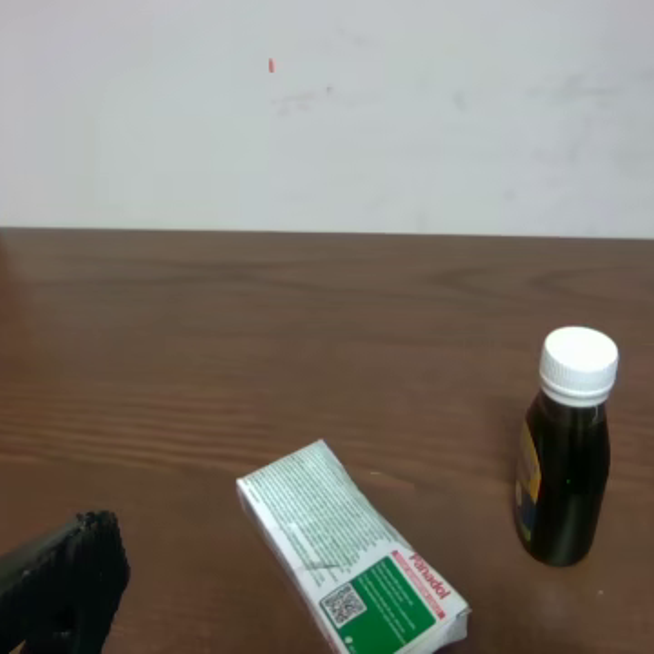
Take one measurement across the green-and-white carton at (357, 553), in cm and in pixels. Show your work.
Actual span ≈ 4.6 cm
Opposite edges: (305, 600), (389, 525)
Apparent span = √((389 - 305)² + (600 - 525)²) = 113 px
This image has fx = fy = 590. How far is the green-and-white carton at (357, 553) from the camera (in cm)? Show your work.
Distance from the camera = focal length · actual span / apparent span = 590 · 4.6 / 113 = 24.0 cm
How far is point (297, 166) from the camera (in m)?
0.588
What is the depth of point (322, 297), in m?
0.505
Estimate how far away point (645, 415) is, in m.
0.364
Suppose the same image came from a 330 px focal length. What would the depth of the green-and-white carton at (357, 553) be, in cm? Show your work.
Distance from the camera = focal length · actual span / apparent span = 330 · 4.6 / 113 = 13.4 cm
